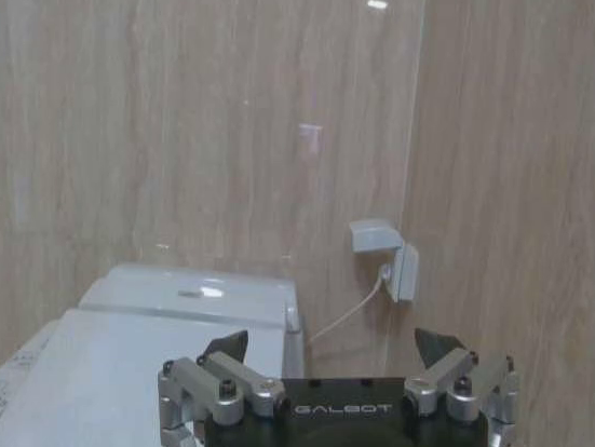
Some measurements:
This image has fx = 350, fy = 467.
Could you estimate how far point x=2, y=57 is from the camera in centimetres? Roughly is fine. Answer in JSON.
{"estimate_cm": 90}
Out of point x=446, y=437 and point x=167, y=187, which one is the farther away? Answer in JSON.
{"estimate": "point x=167, y=187"}
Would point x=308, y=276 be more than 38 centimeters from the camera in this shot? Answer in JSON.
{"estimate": true}
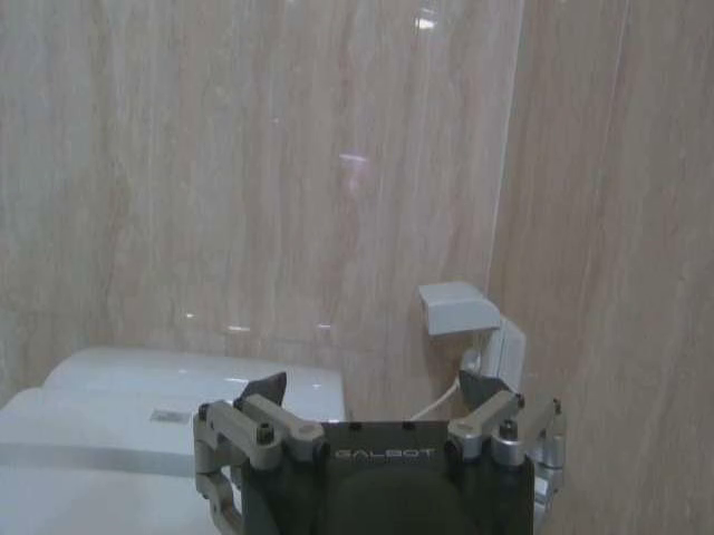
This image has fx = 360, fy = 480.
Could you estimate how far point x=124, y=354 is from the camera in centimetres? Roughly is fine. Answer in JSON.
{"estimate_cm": 58}
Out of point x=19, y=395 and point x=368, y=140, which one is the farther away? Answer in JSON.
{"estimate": "point x=368, y=140"}
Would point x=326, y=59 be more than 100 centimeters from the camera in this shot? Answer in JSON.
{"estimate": false}
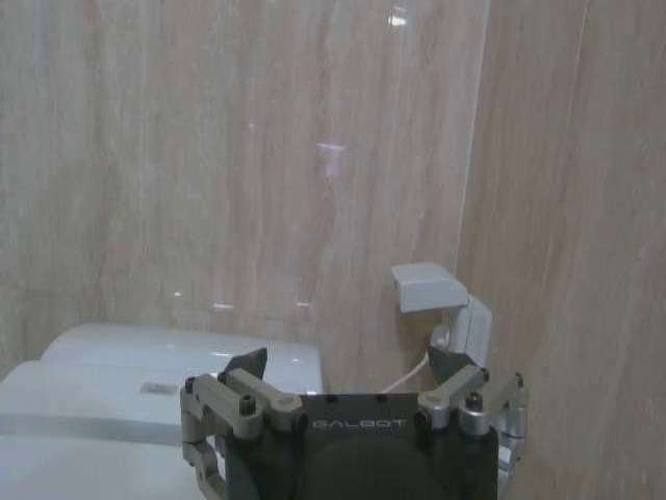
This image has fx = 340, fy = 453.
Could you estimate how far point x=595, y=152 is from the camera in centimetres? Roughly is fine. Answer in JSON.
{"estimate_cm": 39}
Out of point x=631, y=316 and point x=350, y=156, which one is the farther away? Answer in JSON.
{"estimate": "point x=350, y=156"}
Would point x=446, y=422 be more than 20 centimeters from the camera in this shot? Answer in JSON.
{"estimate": false}
